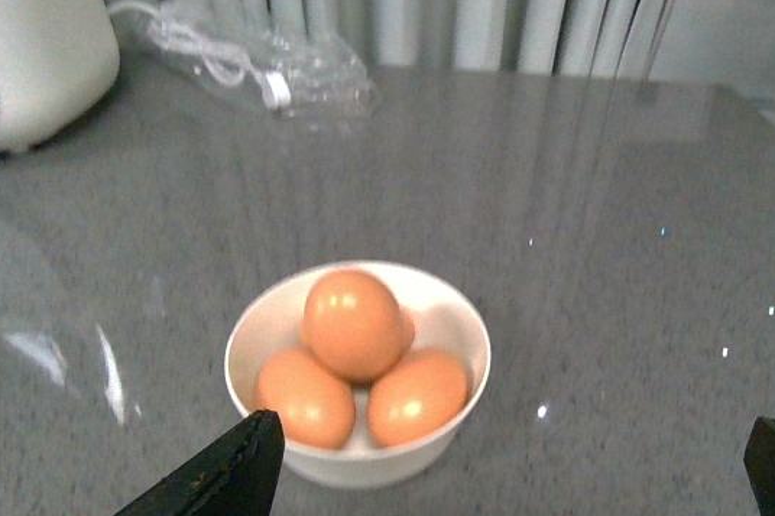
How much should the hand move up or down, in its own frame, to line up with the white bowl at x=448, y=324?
down: 8.6 cm
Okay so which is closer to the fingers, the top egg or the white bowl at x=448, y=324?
the top egg
